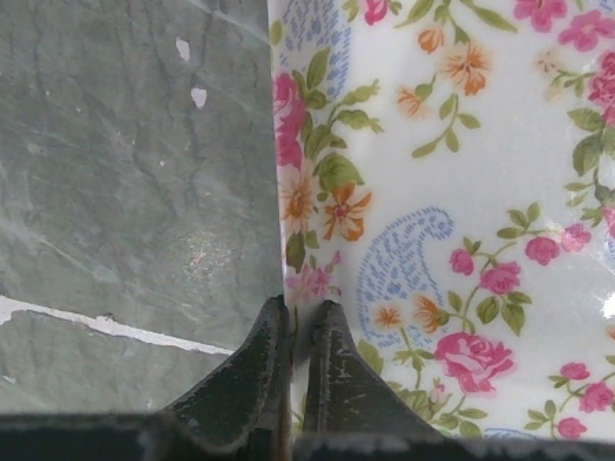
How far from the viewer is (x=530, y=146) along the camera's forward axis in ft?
0.420

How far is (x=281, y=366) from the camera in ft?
0.327

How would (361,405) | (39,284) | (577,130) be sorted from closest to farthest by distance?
(361,405)
(577,130)
(39,284)

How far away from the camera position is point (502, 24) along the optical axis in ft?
0.393

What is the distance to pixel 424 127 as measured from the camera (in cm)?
13.1

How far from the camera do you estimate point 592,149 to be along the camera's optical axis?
12.6cm

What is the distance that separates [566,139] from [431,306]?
0.166ft

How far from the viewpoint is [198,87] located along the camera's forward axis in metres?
0.138

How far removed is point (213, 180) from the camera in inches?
5.77

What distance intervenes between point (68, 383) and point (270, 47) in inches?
4.69

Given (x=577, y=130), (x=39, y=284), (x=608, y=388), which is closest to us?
(x=577, y=130)

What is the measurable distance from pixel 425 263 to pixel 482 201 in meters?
0.020

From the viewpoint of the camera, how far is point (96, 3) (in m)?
0.135

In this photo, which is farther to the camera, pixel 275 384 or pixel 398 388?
pixel 398 388

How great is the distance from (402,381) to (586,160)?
0.239 ft

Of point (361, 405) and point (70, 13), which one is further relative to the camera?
point (70, 13)

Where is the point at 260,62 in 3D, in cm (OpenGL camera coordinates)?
(-1.0, 3.7, -13.3)

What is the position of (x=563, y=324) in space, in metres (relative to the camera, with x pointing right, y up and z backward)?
(0.063, -0.023, -0.142)

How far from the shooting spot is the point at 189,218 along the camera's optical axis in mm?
152

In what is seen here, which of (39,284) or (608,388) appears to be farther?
(39,284)

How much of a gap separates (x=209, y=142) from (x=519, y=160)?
7.1 cm

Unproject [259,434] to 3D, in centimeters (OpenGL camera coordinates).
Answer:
(-0.6, -2.4, -7.0)
